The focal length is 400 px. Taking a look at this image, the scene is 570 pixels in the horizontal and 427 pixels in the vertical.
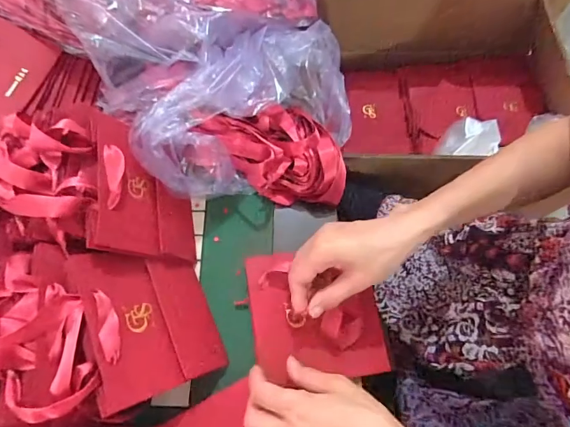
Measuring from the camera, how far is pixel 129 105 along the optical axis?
1.450ft

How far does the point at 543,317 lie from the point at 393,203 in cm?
28.1

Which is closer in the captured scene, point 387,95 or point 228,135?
point 228,135

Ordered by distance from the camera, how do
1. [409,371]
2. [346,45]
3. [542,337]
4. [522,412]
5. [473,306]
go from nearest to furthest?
1. [542,337]
2. [522,412]
3. [473,306]
4. [409,371]
5. [346,45]

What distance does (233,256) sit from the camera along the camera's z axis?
471mm

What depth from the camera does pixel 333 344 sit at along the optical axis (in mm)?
424

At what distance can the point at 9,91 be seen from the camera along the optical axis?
1.476 feet

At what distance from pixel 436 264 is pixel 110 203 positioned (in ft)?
1.33

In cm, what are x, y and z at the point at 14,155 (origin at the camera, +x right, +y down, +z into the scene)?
(-24.7, -5.3, 35.8)

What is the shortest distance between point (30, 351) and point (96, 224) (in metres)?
0.11

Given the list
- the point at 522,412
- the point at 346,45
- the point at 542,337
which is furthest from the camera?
the point at 346,45

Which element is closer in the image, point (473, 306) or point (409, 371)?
point (473, 306)

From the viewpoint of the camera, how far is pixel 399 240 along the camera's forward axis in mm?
367

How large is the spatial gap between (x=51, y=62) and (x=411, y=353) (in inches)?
22.94

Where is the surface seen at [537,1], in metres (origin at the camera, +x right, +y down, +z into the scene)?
(0.484, -0.408, 0.774)

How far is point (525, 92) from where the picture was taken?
83.5 cm

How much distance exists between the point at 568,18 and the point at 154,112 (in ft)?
4.09

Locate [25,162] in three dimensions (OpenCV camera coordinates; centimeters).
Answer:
(-23.9, -4.7, 36.0)

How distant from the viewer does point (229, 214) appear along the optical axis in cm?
48.3

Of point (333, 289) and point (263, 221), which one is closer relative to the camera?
point (333, 289)

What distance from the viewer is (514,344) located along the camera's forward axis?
1.336 ft

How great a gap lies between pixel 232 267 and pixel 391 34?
62.2cm

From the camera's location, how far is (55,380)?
1.040 ft
